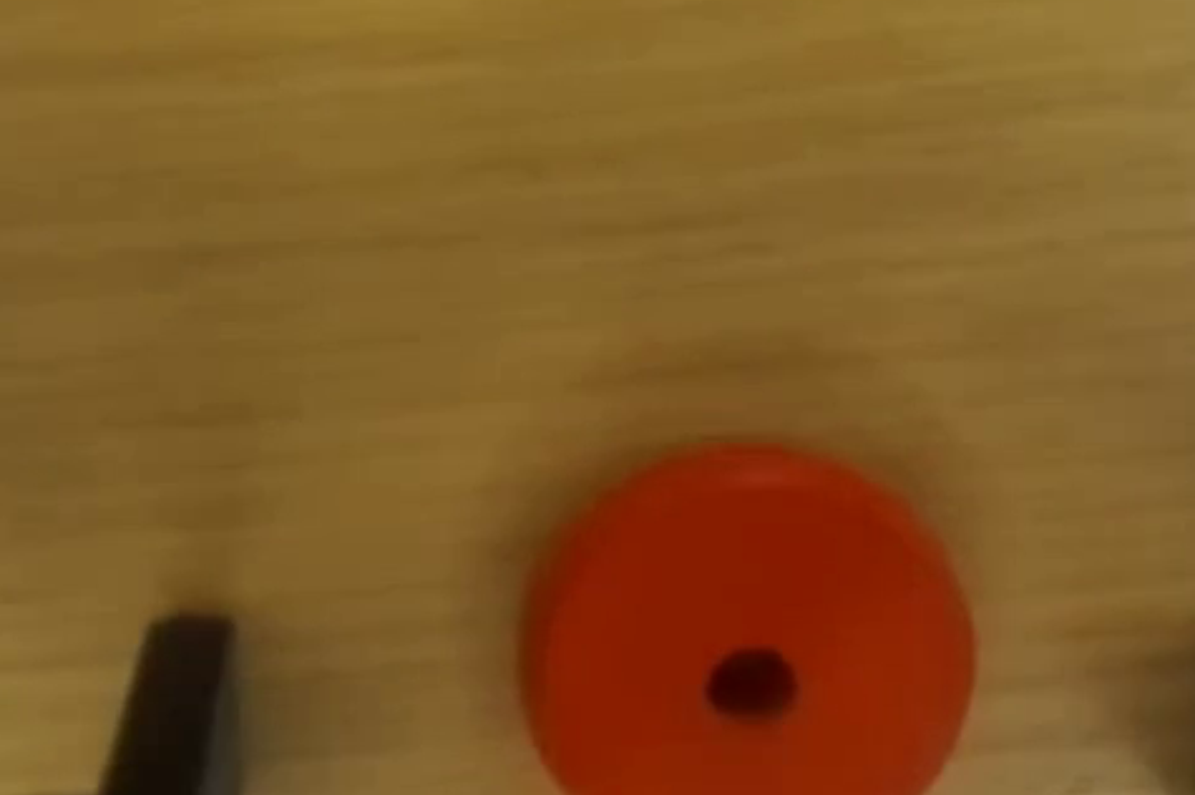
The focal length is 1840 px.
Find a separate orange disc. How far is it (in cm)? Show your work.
Position in the image: (743, 620)
Edges: (527, 659), (974, 659)
Span in the image = 974 - 527 = 447 px
Physical span: about 3.6 cm
Depth = focal length * physical span / span in the image = 1840 * 3.6 / 447 = 14.8 cm
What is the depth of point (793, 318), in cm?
14.9
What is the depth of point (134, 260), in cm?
14.7
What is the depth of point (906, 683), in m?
0.150
